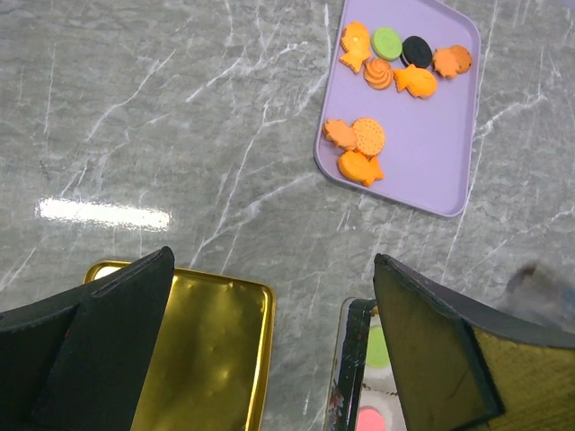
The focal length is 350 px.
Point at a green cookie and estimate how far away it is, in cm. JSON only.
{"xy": [386, 42], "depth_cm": 45.3}
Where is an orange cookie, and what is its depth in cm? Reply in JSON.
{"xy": [370, 134], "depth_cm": 41.9}
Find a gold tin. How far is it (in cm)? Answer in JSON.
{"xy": [207, 377], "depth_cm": 33.1}
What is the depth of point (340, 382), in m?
0.355
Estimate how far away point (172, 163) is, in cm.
35.0
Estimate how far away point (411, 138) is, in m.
0.456
